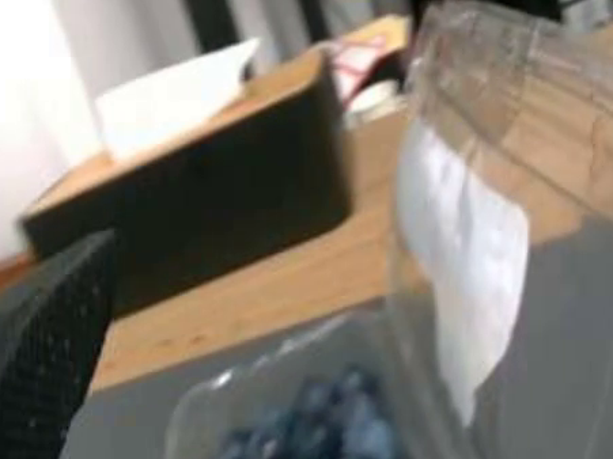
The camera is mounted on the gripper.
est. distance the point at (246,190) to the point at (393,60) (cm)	69.6
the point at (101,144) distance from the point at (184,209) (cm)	20.4
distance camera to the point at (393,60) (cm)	108.8
